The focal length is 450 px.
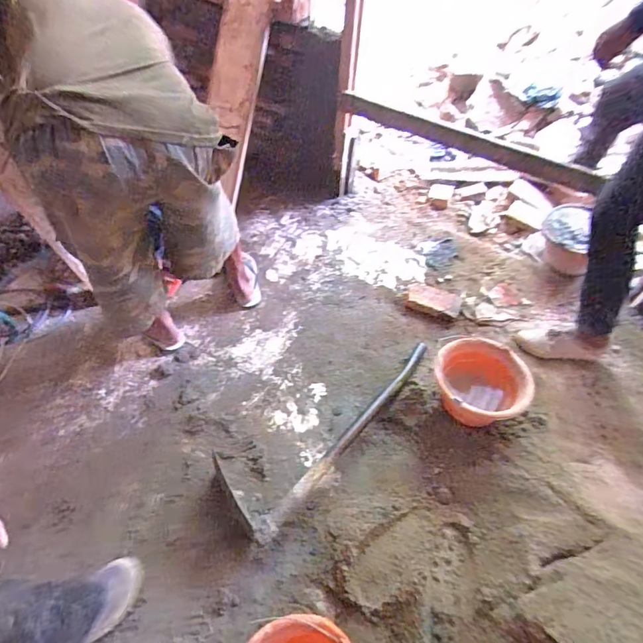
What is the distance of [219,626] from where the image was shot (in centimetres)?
103.5

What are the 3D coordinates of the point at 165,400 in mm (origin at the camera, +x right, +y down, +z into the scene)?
(-461, 232, 1344)

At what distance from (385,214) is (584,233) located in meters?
0.692

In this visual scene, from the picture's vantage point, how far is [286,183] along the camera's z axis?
1.872m

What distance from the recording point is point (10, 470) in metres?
1.202

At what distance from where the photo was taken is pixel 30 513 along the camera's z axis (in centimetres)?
113.1

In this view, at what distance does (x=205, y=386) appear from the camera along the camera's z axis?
1370 mm

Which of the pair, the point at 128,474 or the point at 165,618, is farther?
the point at 128,474

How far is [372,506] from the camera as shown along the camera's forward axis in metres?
1.155

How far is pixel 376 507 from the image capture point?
1.150 metres

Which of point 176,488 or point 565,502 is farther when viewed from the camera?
point 176,488

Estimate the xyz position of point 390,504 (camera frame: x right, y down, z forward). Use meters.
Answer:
(0.176, 0.464, 1.155)

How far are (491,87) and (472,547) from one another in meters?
1.796

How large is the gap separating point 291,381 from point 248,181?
3.006 feet

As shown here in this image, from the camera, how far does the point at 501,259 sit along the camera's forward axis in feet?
5.435

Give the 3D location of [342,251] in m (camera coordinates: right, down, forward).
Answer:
(0.077, -0.259, 1.684)

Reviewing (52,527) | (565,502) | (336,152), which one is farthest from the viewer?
(336,152)

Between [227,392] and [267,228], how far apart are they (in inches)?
27.23

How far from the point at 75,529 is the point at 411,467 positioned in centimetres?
86.7

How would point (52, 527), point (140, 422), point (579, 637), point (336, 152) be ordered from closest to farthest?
point (579, 637), point (52, 527), point (140, 422), point (336, 152)

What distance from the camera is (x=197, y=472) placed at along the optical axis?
1.228 meters

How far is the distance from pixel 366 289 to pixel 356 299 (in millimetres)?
64
